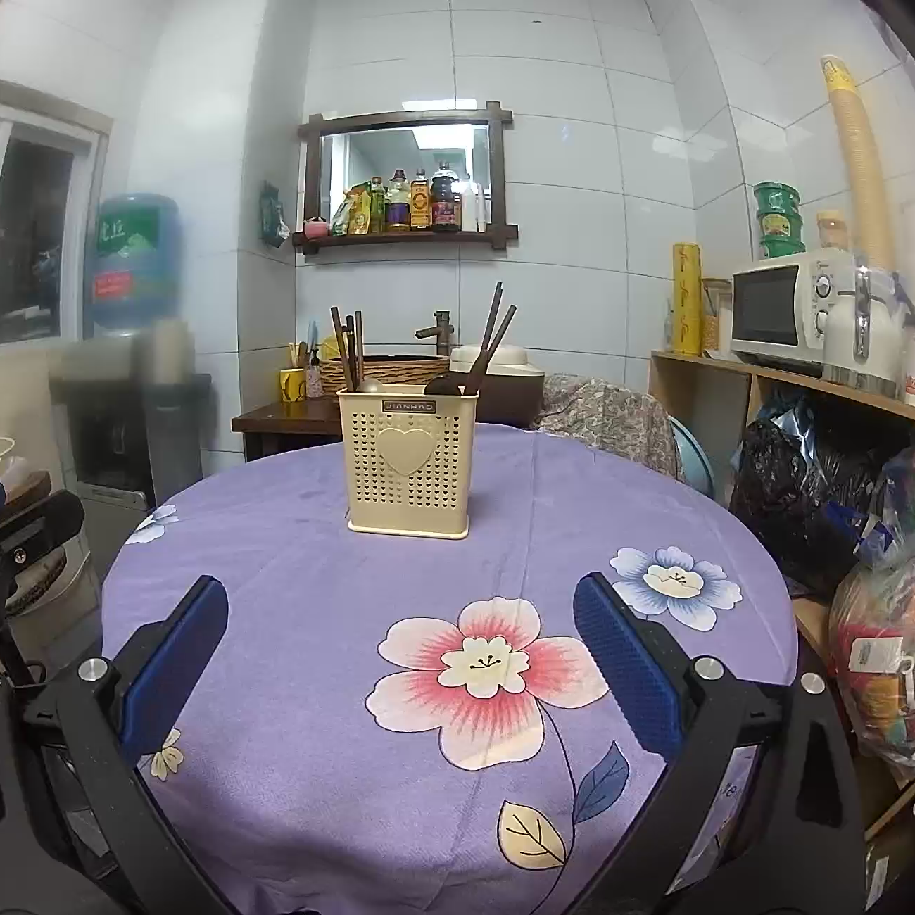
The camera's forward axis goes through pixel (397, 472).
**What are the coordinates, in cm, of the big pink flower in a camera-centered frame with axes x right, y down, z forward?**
5.0, 15.0, 25.9

